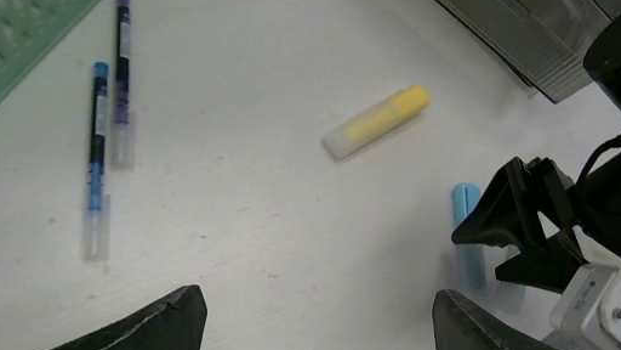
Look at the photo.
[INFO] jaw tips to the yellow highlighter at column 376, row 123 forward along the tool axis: 0.262 metres
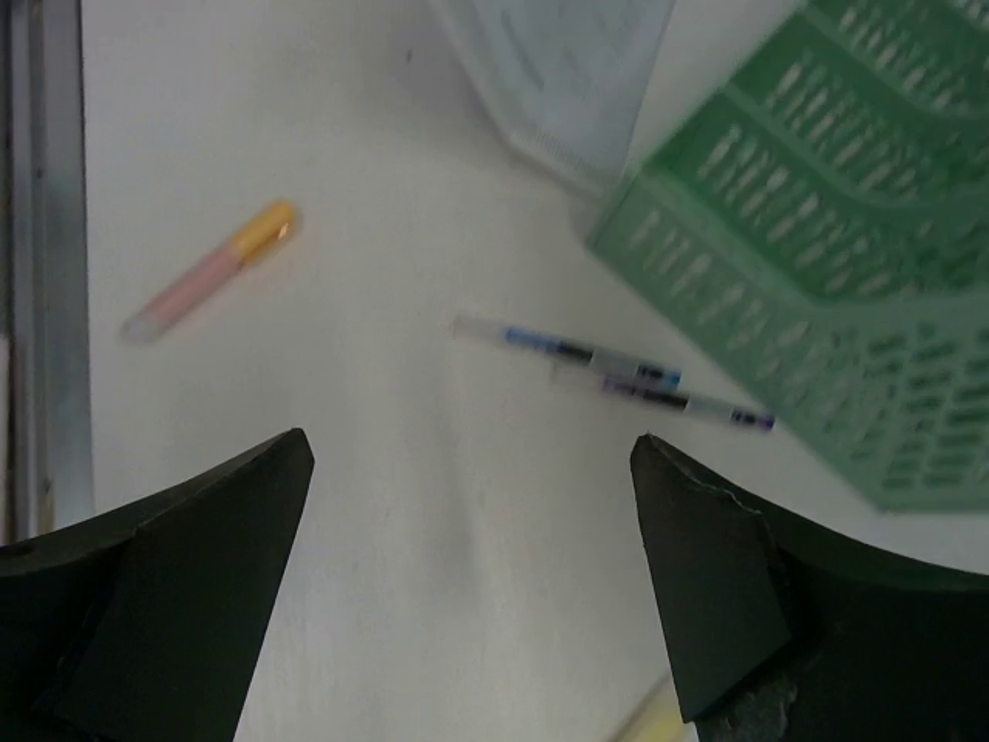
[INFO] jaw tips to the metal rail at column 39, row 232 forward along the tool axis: 0.208 metres
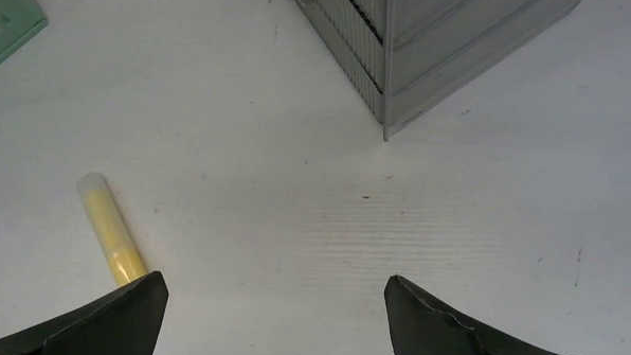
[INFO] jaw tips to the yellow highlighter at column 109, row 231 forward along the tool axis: 0.125 metres
